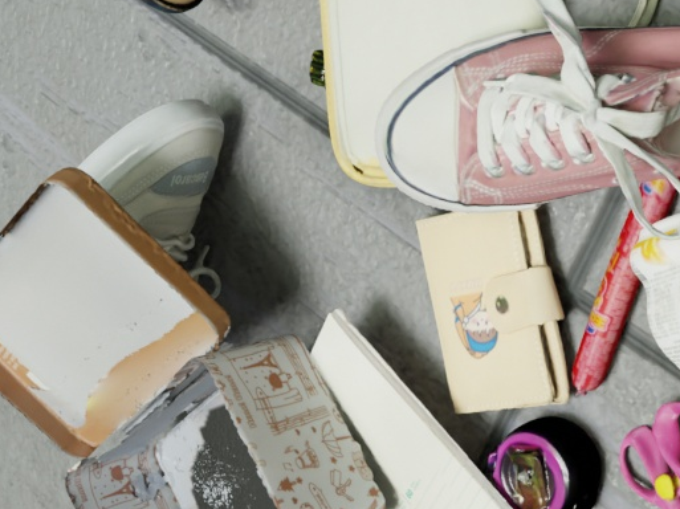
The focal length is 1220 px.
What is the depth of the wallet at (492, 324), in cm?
67.6
